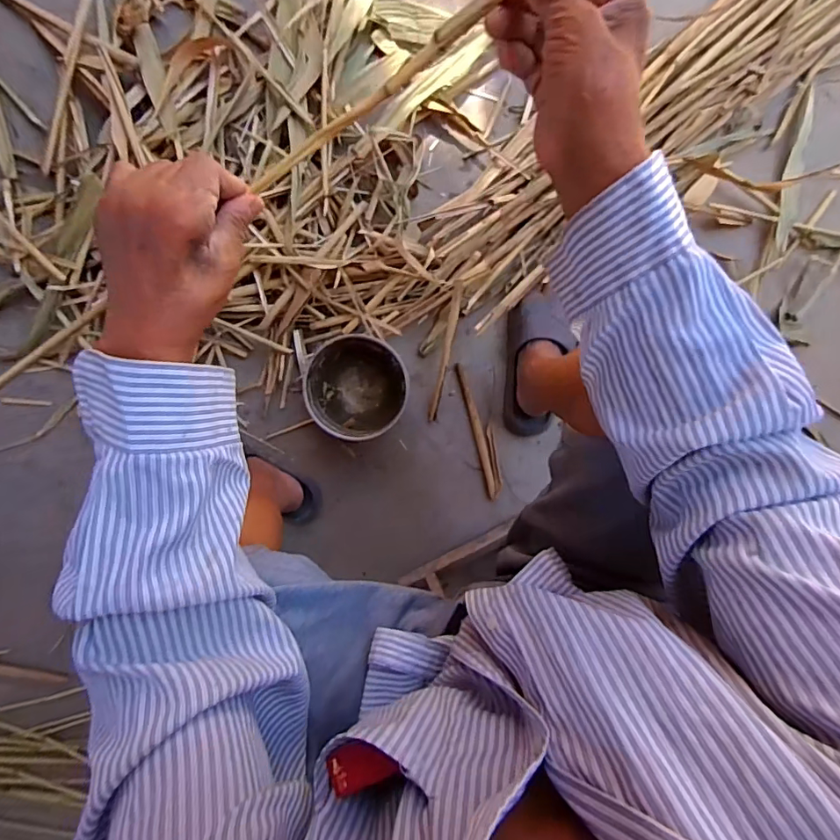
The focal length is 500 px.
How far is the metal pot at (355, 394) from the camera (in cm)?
78.5
